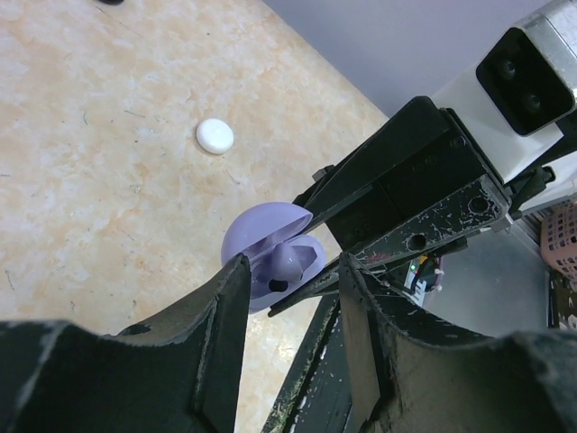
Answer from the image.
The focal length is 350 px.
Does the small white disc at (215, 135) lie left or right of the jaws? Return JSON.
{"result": "left"}
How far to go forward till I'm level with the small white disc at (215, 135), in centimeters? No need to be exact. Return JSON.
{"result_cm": 29}
